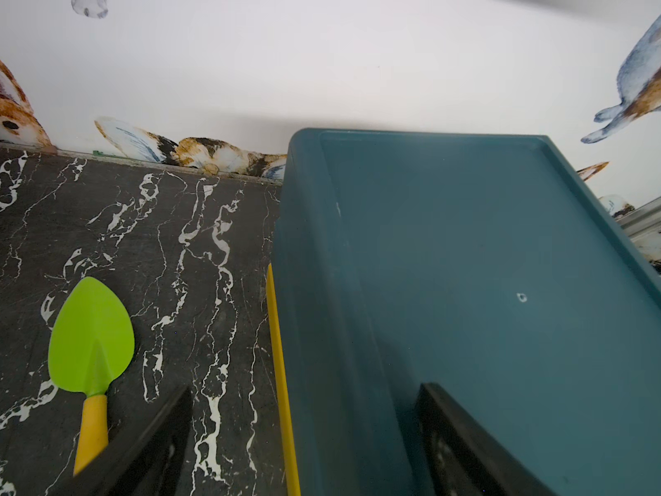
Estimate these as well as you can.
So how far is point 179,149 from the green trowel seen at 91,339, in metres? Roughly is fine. The distance is about 0.25 m.
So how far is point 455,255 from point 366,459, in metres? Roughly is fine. The distance is about 0.09 m.
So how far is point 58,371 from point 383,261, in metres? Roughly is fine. The distance is about 0.31 m.
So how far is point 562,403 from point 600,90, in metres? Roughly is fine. The distance is about 0.44 m.
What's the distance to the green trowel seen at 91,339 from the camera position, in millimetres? About 251 mm.
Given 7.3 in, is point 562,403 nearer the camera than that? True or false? True.
